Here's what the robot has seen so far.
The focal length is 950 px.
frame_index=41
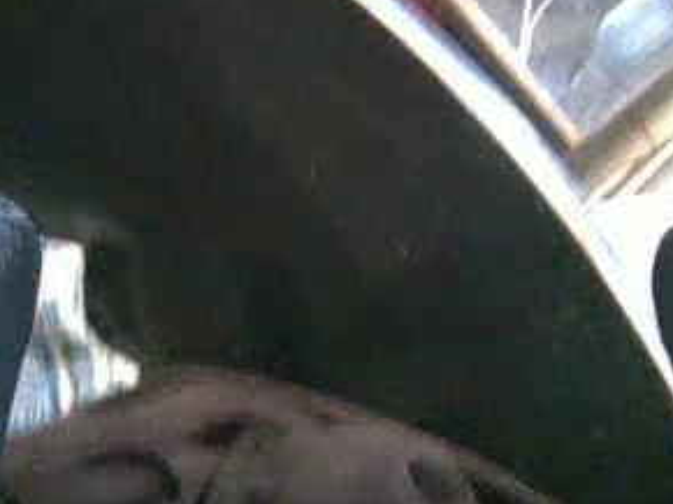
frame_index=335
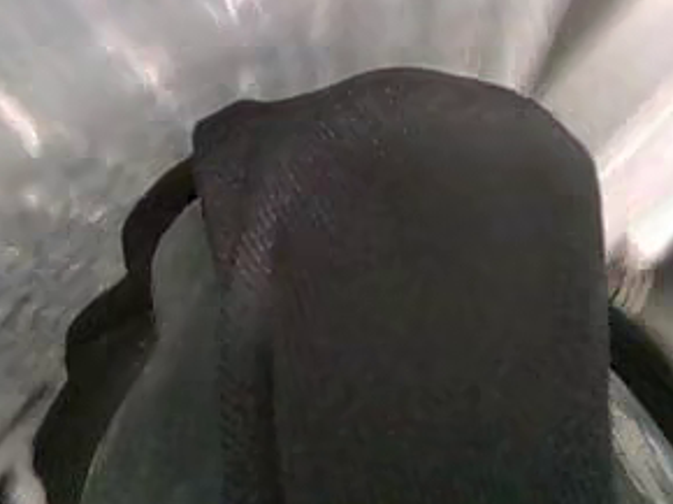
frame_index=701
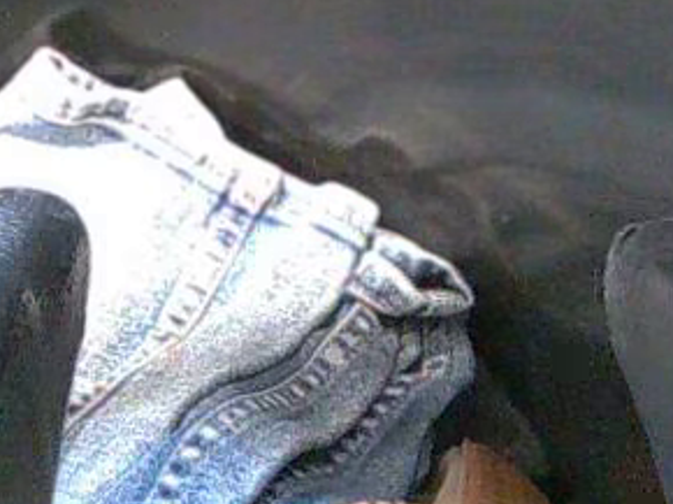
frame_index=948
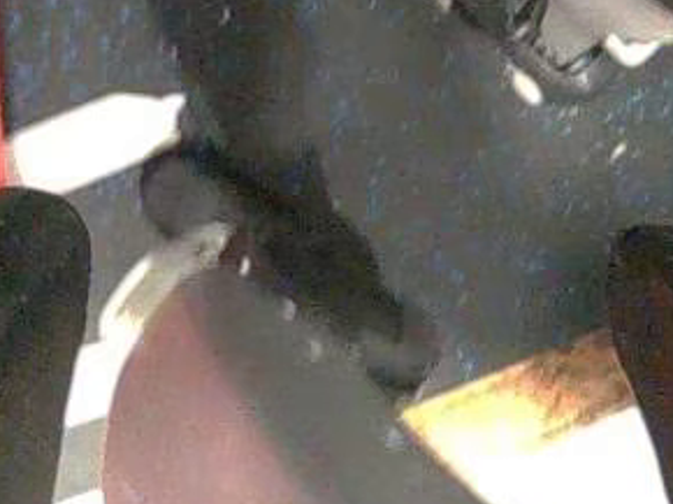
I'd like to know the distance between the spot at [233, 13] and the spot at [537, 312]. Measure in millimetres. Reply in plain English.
About 308 mm apart.
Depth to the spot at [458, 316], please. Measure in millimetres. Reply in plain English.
About 705 mm from the camera.
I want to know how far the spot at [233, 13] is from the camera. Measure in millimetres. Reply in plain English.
It's about 626 mm away.
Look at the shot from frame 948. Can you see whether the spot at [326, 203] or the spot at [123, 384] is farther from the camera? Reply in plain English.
the spot at [326, 203]
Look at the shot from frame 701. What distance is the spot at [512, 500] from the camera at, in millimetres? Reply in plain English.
I'd estimate 314 mm.
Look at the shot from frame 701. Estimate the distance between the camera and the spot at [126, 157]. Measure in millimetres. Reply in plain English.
324 mm from the camera.
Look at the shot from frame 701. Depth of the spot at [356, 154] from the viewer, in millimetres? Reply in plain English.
Roughly 342 mm.
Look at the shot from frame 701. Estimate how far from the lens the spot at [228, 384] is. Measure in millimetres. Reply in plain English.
That's 297 mm.
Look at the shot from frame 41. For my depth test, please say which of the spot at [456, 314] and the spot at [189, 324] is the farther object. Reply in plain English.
The spot at [189, 324] is the more distant one.
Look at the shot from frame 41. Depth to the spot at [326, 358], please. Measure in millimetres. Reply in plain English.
Looks like 271 mm.
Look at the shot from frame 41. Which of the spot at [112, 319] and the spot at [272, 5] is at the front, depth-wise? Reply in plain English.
The spot at [272, 5].
